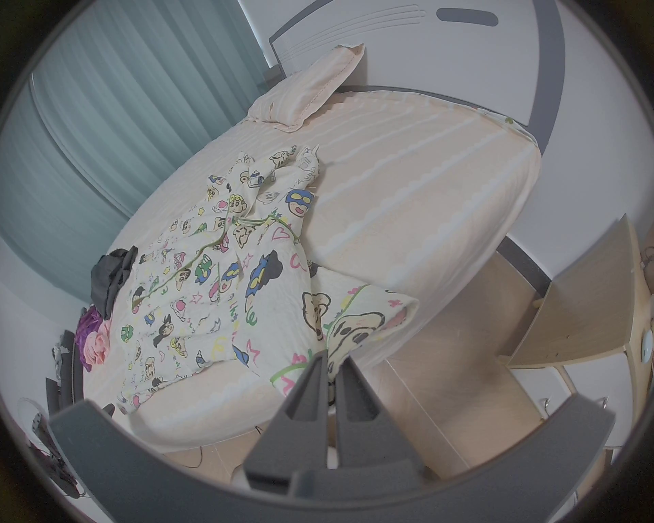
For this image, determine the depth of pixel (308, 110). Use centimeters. 46.3cm
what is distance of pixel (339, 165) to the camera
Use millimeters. 297mm
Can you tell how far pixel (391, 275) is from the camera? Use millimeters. 185mm
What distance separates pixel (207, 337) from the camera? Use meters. 0.176m
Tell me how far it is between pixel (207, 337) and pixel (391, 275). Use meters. 0.227m
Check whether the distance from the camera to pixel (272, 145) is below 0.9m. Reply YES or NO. YES
